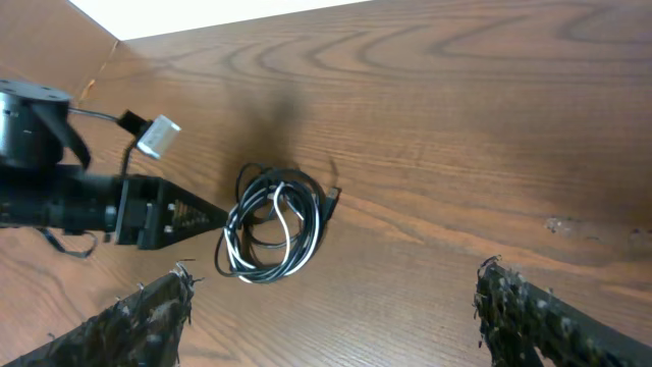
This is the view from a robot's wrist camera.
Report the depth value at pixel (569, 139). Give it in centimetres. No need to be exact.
Approx. 30 cm
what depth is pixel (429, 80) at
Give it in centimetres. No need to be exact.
Approx. 40 cm
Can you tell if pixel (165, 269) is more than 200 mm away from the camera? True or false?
True
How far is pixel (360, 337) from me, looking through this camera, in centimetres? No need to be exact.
Approx. 32 cm
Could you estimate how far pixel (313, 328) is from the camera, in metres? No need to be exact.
Approx. 0.35 m
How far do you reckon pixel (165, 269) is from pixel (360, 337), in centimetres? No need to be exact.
Approx. 31 cm
